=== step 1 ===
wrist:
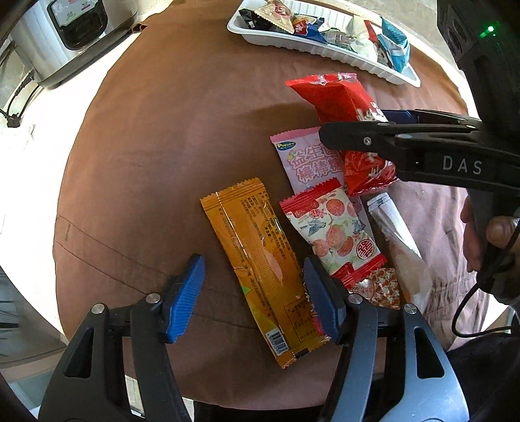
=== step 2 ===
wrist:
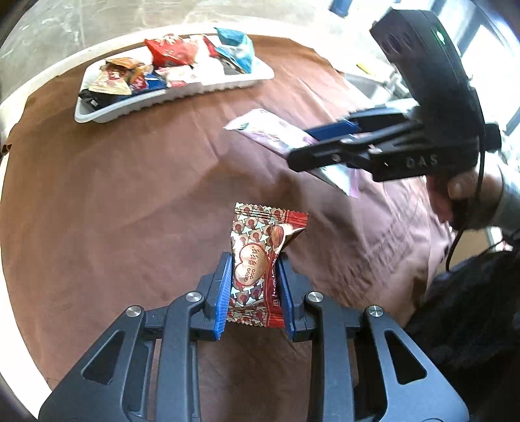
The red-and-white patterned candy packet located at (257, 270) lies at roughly 10.2 cm from the camera.
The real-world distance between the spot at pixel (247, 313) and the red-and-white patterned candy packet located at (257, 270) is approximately 2.5 cm.
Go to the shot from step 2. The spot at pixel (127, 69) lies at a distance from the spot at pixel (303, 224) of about 26.5 cm.
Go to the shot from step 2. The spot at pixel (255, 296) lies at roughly 9.9 cm from the camera.
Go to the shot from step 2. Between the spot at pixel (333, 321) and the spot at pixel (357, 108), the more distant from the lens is the spot at pixel (357, 108).
